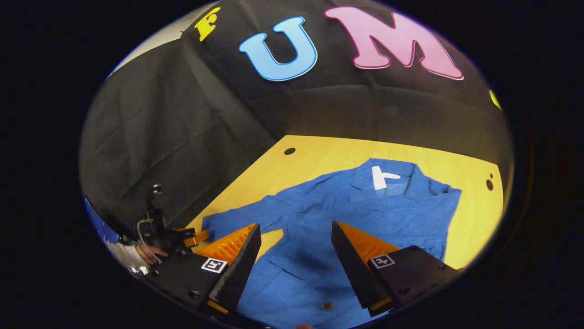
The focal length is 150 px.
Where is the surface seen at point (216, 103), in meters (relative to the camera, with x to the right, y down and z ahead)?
(-0.499, -0.478, 0.767)

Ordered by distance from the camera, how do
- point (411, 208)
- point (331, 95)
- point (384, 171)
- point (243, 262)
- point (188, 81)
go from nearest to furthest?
point (243, 262) < point (411, 208) < point (384, 171) < point (331, 95) < point (188, 81)

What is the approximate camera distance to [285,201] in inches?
17.17

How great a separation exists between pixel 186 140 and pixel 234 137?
1.209 ft

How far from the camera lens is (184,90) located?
677mm

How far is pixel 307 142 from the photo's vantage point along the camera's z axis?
0.70 m

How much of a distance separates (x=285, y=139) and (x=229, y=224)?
0.58 metres

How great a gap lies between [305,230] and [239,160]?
3.107ft

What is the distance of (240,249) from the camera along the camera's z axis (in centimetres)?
9.1

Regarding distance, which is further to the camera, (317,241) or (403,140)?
(403,140)

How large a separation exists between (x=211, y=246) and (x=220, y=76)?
921 mm

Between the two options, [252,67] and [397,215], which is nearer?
[397,215]

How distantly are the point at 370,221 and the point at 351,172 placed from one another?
0.20m

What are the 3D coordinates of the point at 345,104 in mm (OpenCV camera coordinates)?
(193, -264, 469)

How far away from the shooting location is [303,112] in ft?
2.03

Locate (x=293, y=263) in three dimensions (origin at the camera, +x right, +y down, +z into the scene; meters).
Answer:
(0.000, 0.243, 0.264)

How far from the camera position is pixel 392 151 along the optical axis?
44.4cm

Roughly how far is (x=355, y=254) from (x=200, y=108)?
1184mm

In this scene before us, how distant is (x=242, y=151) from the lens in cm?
106.3

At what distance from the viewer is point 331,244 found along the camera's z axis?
0.27 metres

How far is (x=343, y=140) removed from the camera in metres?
0.61

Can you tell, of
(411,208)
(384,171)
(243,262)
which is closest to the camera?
(243,262)

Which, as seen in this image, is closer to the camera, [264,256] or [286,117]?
[264,256]
